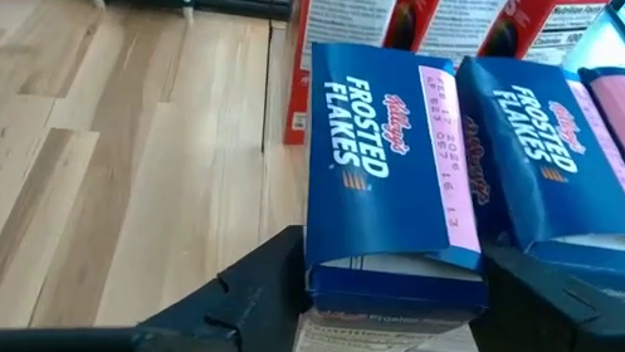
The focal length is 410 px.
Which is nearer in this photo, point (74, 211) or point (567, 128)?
point (567, 128)

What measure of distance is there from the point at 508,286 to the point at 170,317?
58mm

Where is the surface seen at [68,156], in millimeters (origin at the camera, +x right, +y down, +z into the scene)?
(-228, -18, 398)

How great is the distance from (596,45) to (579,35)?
8.982ft

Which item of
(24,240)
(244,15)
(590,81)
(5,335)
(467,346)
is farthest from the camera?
(244,15)

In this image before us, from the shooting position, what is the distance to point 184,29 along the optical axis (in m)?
0.528

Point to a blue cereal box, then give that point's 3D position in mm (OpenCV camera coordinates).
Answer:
(381, 341), at (20, 46, 113)

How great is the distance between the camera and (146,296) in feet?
1.096

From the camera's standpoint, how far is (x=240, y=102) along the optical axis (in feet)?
1.540

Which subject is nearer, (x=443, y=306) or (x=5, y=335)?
(x=5, y=335)

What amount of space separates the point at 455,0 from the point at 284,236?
0.486 ft

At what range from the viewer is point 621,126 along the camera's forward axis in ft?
0.376

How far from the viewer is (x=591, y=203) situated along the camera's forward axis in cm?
9.1

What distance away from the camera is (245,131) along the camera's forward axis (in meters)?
0.446

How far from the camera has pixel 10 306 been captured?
1.041 feet

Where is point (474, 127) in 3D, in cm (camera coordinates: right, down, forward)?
(4.5, -1.3, 10.9)

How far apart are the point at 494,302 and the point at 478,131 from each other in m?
0.047

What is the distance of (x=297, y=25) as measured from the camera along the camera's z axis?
187 millimetres
